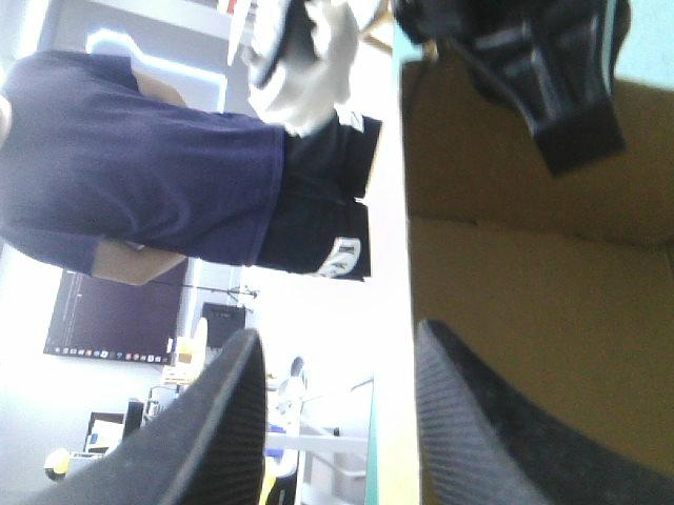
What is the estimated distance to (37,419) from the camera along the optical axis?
3.88 metres

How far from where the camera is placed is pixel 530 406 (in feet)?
0.27

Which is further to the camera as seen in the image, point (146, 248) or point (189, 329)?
point (189, 329)

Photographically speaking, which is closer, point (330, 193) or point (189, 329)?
point (330, 193)

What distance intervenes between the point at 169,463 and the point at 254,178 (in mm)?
840

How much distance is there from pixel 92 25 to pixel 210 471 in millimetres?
4909

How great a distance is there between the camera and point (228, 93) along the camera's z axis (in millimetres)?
4465

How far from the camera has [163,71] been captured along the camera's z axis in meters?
4.36

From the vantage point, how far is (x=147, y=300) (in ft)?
13.97

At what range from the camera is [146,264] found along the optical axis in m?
0.94

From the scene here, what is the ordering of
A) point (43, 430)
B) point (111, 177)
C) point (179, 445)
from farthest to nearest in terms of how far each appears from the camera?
point (43, 430)
point (111, 177)
point (179, 445)

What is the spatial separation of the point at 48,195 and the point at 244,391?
0.83 metres

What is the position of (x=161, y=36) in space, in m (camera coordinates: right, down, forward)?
(-1.437, -1.600, 4.406)

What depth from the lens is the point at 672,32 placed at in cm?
31.8

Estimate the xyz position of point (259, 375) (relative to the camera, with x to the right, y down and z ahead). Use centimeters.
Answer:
(-1.5, 3.1, 11.0)

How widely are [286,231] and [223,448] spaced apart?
0.84m

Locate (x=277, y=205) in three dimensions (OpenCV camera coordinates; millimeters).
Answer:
(-97, -37, 910)

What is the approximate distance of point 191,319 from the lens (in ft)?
14.02

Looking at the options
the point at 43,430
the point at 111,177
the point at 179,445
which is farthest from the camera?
the point at 43,430

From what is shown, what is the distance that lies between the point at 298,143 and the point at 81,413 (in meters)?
3.88

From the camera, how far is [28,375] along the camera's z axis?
3.92 metres

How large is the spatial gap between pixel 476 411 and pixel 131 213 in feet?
2.77

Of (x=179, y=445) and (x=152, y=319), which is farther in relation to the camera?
(x=152, y=319)
